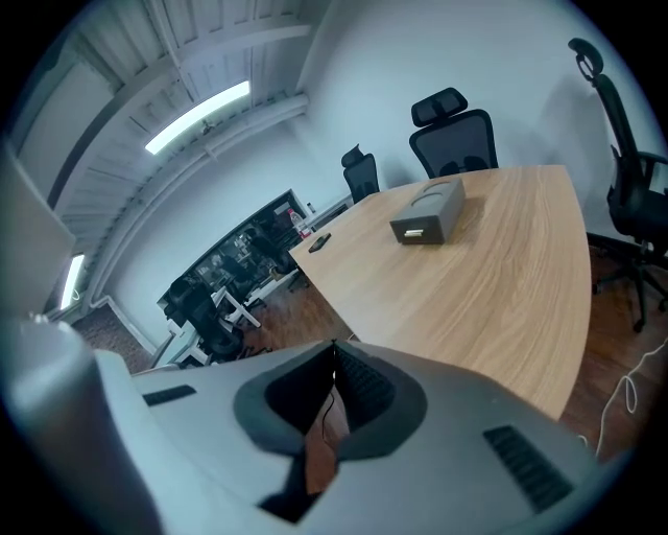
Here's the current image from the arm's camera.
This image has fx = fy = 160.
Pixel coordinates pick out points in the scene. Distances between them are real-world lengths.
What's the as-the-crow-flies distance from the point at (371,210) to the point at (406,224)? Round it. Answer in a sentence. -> I get 52 centimetres.
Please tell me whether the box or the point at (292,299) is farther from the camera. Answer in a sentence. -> The point at (292,299), it's more distant.
